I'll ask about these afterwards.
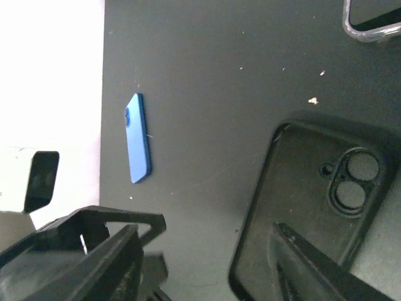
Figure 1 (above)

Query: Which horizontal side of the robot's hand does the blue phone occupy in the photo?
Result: left
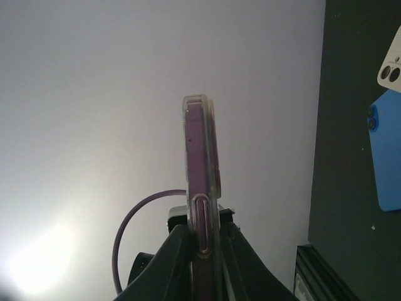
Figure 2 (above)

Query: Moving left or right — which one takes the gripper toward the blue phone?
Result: right
